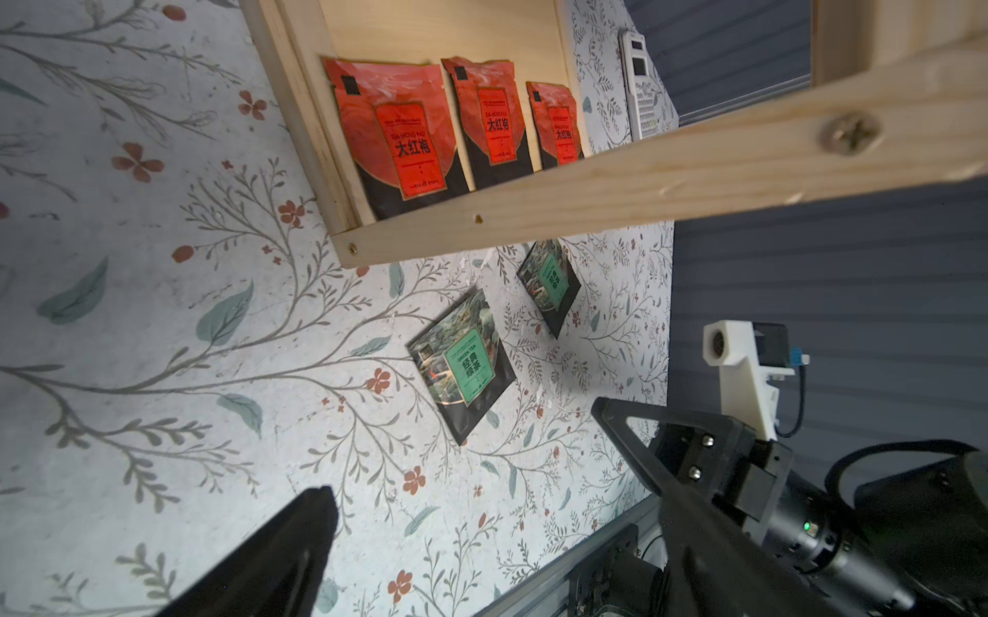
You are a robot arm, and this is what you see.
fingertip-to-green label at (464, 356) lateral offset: Left by 2.2 centimetres.
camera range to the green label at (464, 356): 26.9 centimetres.
